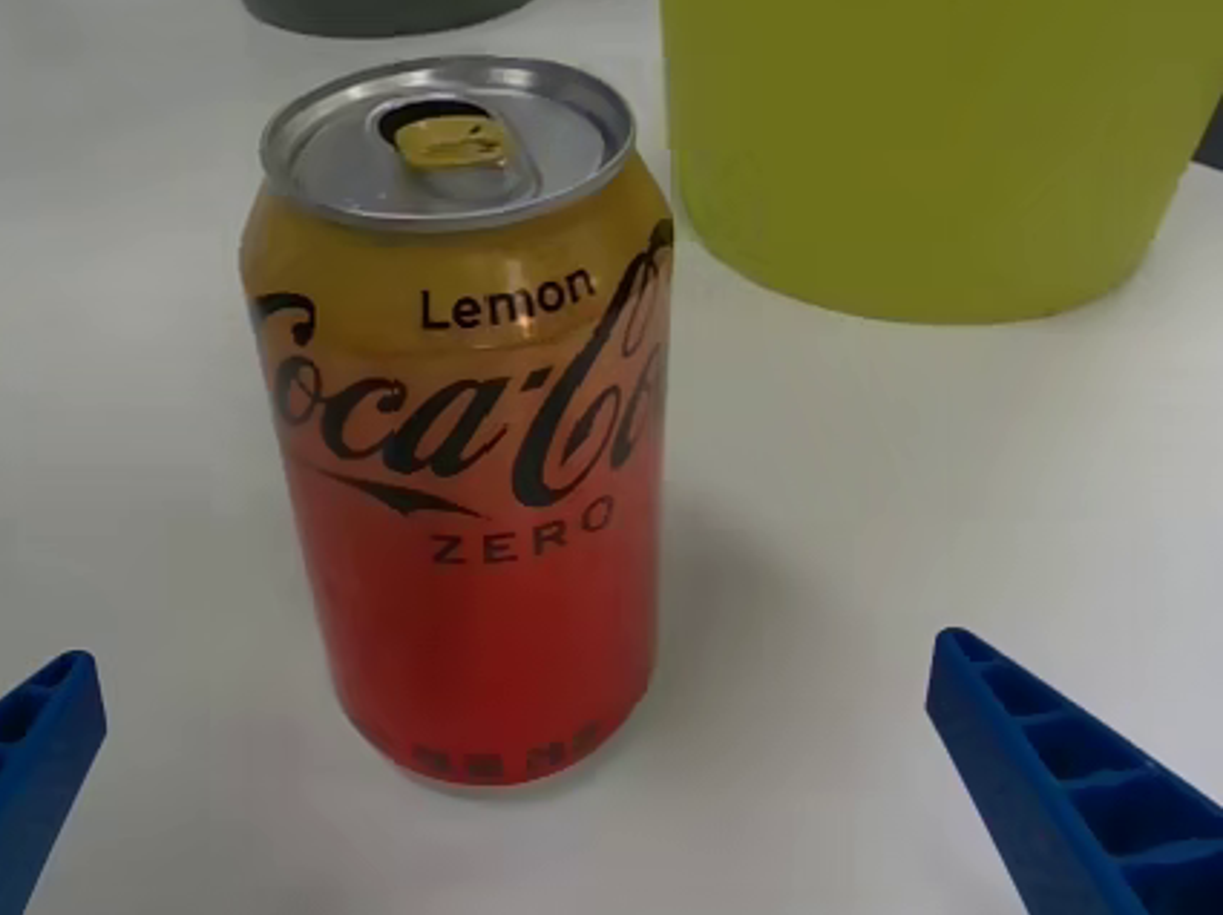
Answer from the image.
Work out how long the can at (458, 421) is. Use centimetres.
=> The physical length of the can at (458, 421) comes to roughly 13.4cm.
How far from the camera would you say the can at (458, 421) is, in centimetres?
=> The z-distance from the camera to the can at (458, 421) is 16.0cm.
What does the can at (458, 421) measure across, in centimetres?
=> The span of the can at (458, 421) from edge to edge is 6.3cm.
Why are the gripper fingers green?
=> They're not green; they're blue.
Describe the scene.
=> A Coca-Cola Zero Lemon can with a yellow-to-red design stands on a white surface between two blue gripper fingers. Behind it to the right is a large yellow-green rounded object, and the base of a dark gray object shows at the top edge.
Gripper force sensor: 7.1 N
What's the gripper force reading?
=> The gripper force sensor reads 7.1 N.
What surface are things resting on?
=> A plain white surface.
